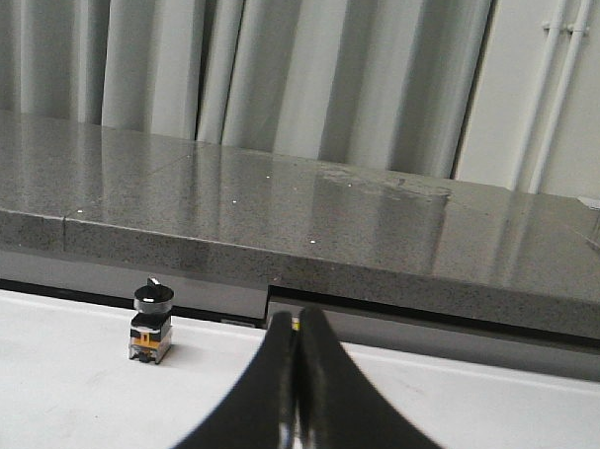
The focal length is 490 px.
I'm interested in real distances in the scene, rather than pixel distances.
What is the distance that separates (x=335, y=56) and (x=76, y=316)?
2.544 ft

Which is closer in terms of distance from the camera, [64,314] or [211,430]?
[211,430]

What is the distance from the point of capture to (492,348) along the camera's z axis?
53.6cm

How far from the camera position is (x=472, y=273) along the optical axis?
1.742 feet

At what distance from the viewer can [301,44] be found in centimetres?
109.7

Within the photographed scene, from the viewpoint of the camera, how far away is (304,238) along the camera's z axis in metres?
0.564

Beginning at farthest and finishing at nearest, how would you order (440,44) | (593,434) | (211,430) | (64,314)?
(440,44) > (64,314) > (593,434) > (211,430)

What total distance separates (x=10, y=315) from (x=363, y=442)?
1.747ft

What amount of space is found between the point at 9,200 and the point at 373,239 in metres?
0.419

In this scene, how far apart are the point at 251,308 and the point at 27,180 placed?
1.148 feet

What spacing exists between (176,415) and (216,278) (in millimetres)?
170

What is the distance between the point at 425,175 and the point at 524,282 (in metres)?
0.645

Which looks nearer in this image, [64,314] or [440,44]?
[64,314]

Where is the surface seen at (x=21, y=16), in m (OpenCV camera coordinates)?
(-0.612, -0.458, 1.062)

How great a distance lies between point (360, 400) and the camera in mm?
76

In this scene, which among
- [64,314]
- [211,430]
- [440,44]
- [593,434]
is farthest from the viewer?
[440,44]

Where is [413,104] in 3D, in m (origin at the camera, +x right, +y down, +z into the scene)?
(0.256, -0.272, 1.099)

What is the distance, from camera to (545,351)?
533 mm

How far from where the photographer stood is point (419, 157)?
1.147 meters

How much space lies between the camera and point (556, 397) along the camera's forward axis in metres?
0.503

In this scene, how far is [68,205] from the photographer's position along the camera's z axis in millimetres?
558

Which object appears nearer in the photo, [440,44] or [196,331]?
[196,331]

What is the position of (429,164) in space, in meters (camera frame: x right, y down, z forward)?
(0.303, -0.141, 1.142)
